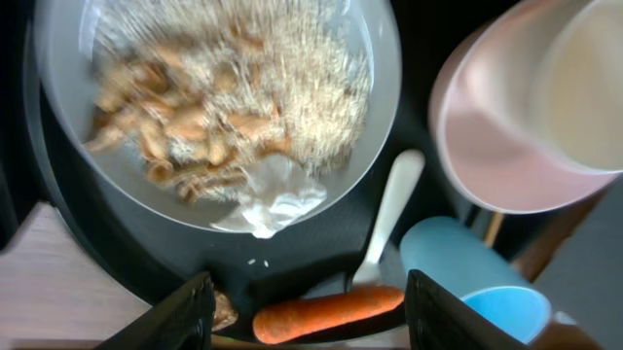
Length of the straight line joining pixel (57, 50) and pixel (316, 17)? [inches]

~5.2 in

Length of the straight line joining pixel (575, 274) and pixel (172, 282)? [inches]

~13.9 in

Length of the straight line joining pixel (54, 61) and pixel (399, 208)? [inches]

~9.1 in

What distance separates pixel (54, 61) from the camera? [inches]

~6.2 in

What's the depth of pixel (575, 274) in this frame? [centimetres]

~28.0 cm

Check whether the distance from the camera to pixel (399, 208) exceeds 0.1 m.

yes

